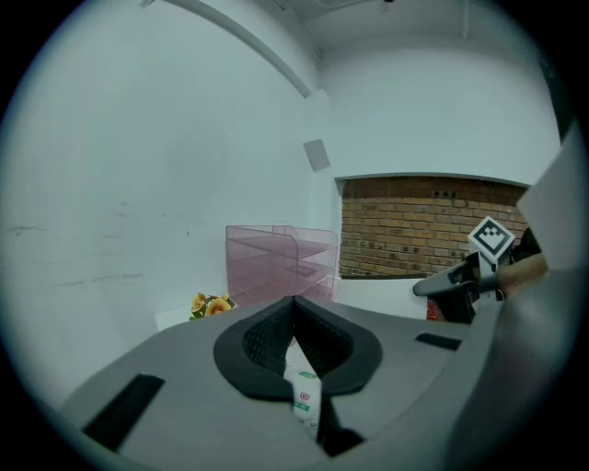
How far from the camera would you say the spot at (207,238) is, in mm? Roughly is fine. Don't use digits. -> Four hundred forty-four millimetres.
What depth does the camera see the spot at (267,120) at, in mm? Roughly is fine. Don't use digits. -> Five hundred ninety-six millimetres.
the depth at the spot at (324,163), in mm? Roughly is fine. Don't use digits. -> Nine hundred twenty-four millimetres.
Which of these is closer to the viewer: the spot at (405,222) or the spot at (232,109)? -> The spot at (232,109).
Give the depth of the spot at (276,197) relative to the camera. (in mm) Roughly is fine. Don't use digits. -> Seven hundred five millimetres.
Determine whether the spot at (179,178) is located at a distance greater than 210 millimetres from the camera. -> Yes.
From the spot at (179,178), how far is the spot at (267,120), in mm? Roughly is fine. Don't use digits. -> Five hundred twenty-six millimetres.
